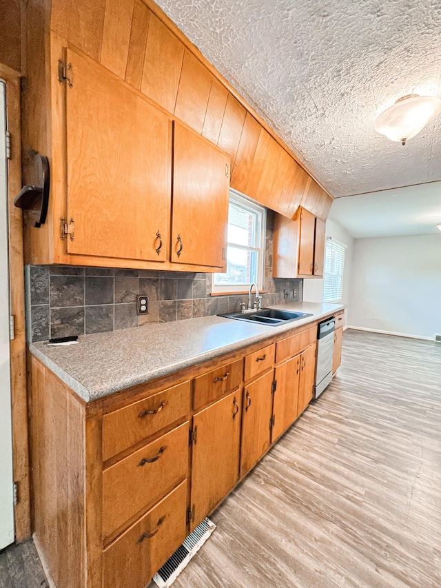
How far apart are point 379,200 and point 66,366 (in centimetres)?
446

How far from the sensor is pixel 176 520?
1.04 meters

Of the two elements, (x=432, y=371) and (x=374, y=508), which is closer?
(x=374, y=508)

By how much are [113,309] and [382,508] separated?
6.61 feet

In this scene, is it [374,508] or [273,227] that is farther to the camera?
[273,227]

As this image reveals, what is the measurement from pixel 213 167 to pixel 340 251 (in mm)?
5186

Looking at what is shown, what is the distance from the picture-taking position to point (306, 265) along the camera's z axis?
10.2 ft

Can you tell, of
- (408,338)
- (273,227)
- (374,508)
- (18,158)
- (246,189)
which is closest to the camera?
(18,158)

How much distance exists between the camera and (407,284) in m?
5.95

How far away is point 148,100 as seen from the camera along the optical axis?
117 centimetres

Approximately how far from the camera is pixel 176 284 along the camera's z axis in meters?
1.75

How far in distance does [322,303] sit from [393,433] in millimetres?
1869

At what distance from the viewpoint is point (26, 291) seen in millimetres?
1122

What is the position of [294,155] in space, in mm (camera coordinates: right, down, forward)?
(735, -1374, 2336)

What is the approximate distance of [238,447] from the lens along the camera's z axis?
1407mm

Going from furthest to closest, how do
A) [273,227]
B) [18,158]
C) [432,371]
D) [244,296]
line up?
[432,371]
[273,227]
[244,296]
[18,158]

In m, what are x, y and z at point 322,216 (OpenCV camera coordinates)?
(1.52, -1.17, 3.53)

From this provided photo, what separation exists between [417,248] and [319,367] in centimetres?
537

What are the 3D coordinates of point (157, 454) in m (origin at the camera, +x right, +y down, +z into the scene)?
(-0.25, 0.63, 0.92)

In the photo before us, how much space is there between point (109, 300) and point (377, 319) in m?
7.06

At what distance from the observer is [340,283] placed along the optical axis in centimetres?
602

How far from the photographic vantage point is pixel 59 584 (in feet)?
3.09

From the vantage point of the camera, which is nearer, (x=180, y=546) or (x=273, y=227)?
(x=180, y=546)
